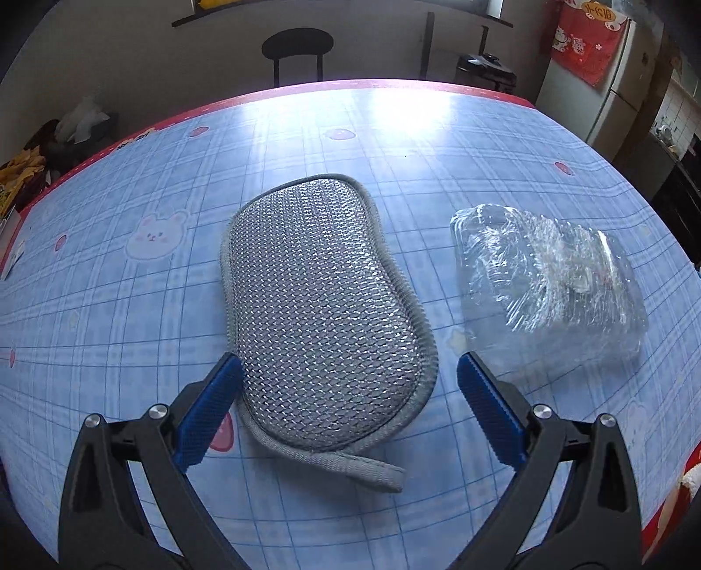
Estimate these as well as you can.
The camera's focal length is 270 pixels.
- measured depth of the surface at (x=161, y=193): 7.6 in
- spatial distance the surface at (x=507, y=351) to the surface at (x=161, y=193): 11.5 in
- depth reading for the surface at (x=400, y=223): 6.7 in
- the surface at (x=568, y=190) farther than the surface at (x=492, y=400) by: 5.0 in
- which nearer the surface at (x=299, y=68) or the surface at (x=507, y=351): the surface at (x=507, y=351)
- the surface at (x=219, y=114) depth from viewpoint: 10.7 in
